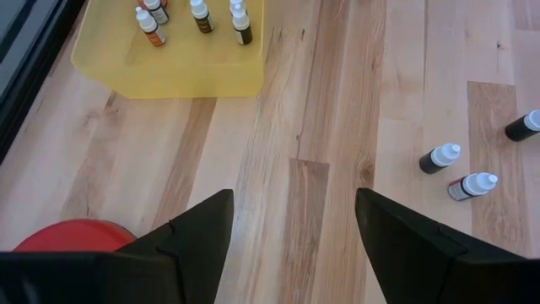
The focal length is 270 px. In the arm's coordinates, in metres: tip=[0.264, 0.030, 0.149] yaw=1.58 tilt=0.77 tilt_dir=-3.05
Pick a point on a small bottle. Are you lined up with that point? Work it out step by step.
Small bottle: at (443, 155)
Where the gripper would land if it went straight down: (296, 244)
Offset right in the image ≈ 0.125 m
Offset up in the image ≈ 0.064 m
Image right, in the arm's axes = (cos(yaw), sin(yaw)) = (cos(1.58), sin(1.58)) = (-0.009, 1.000)
Image up, in the arm's axes = (-sin(yaw), cos(yaw)) = (-1.000, -0.009)
Move = offset right * image right + offset up * image up = 0.125 * (-0.009, 1.000) + 0.064 * (-1.000, -0.009) = (-0.065, 0.124) m
New position = tip + move = (0.264, 0.030) + (-0.065, 0.124) = (0.199, 0.154) m
Length of the move = sqrt((-0.065)^2 + 0.124^2) = 0.140 m
Lined up (within 0.02 m)? 0.140 >= 0.02, so no
